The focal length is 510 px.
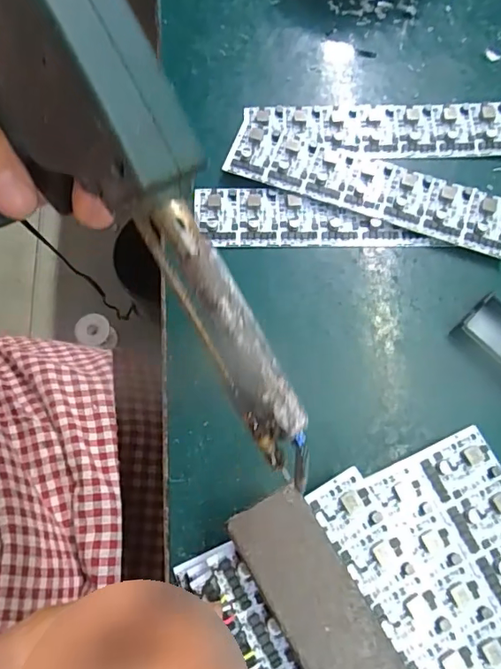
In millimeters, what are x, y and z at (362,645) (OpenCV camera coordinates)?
(43, 120, 204)

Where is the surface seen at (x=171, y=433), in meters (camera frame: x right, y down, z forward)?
(-0.042, 0.052, 0.270)

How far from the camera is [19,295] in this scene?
3.478ft

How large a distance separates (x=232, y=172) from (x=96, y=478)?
0.723 feet

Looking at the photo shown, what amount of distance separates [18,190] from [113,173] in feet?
0.21

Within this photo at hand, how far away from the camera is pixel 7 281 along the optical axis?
3.456 ft

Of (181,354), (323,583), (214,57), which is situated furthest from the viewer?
(214,57)

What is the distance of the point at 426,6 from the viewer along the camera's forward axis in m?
0.36

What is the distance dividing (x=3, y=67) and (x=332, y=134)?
22.0 centimetres

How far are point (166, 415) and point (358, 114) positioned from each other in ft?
0.75

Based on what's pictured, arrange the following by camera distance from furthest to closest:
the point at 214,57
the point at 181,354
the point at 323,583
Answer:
the point at 214,57 > the point at 181,354 > the point at 323,583

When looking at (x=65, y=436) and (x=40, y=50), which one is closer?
(x=40, y=50)

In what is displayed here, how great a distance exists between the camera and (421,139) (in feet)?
1.07

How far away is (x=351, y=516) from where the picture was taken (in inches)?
9.35

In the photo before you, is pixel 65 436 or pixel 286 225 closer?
pixel 286 225

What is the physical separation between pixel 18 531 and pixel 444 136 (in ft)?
1.17

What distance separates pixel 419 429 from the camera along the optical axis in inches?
10.74

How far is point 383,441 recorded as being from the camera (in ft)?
0.89

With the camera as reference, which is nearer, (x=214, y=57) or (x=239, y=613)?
(x=239, y=613)

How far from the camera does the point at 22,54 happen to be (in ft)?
0.47

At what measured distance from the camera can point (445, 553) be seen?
247 mm

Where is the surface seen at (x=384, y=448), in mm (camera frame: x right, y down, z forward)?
(69, 59, 269)

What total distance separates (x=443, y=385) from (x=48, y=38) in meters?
0.24
